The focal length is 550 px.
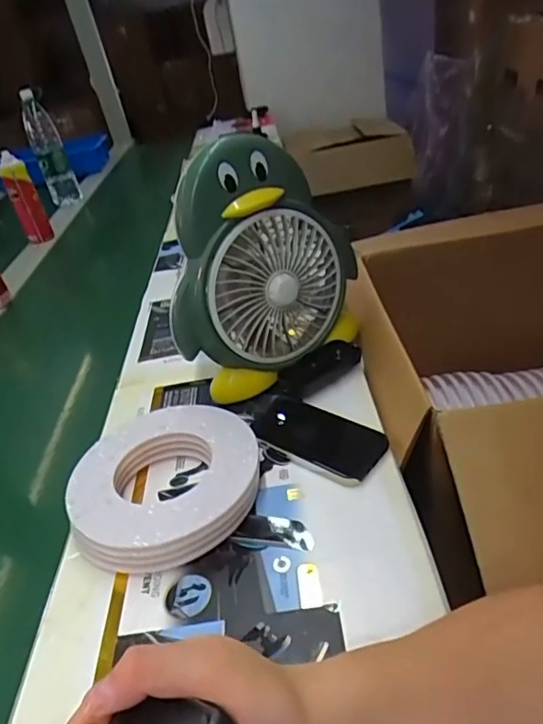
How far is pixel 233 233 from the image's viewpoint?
0.62 metres

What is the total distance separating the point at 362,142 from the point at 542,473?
208.2 cm

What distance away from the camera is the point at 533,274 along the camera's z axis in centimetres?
97.3

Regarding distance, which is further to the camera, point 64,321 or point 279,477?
point 64,321

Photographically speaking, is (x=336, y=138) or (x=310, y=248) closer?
(x=310, y=248)

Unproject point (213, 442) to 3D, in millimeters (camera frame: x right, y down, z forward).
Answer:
(-63, 88, 603)

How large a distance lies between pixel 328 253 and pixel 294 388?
0.589 ft

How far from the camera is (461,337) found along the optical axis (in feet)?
3.69

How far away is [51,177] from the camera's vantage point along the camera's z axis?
5.537ft

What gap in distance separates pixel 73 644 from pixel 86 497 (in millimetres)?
128

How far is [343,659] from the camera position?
0.926 feet

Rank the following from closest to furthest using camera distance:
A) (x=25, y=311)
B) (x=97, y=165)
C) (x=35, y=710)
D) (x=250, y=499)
(x=35, y=710) < (x=250, y=499) < (x=25, y=311) < (x=97, y=165)

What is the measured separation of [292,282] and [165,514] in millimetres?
301

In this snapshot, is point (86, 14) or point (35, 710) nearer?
point (35, 710)

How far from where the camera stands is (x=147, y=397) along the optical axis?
2.471 feet

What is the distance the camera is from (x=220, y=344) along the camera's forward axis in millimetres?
658

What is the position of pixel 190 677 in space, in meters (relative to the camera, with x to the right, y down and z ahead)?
(-0.033, 0.129, 0.225)

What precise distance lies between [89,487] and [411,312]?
720mm

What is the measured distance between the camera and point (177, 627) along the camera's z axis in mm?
451

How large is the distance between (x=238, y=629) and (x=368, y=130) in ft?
7.79

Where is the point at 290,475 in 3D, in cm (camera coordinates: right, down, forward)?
(2.0, 11.9, 57.6)

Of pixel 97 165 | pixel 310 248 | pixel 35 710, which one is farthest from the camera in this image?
pixel 97 165

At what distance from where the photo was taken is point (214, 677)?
0.23m
